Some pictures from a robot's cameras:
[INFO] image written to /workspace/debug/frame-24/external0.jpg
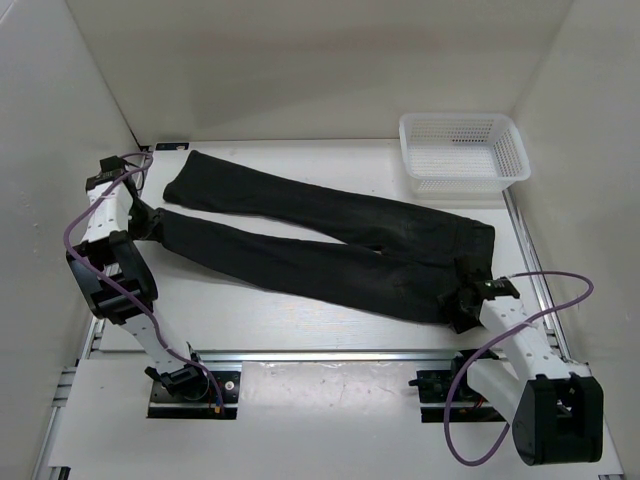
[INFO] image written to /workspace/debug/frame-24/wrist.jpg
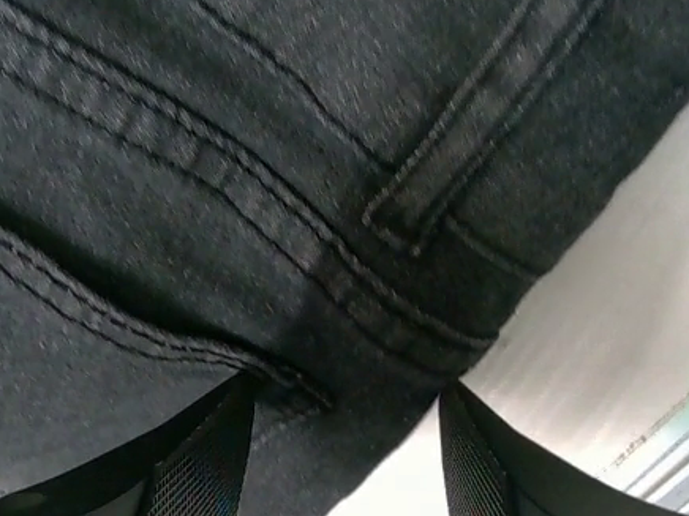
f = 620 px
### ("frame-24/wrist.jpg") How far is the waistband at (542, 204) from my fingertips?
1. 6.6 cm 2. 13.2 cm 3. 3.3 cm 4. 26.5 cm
1

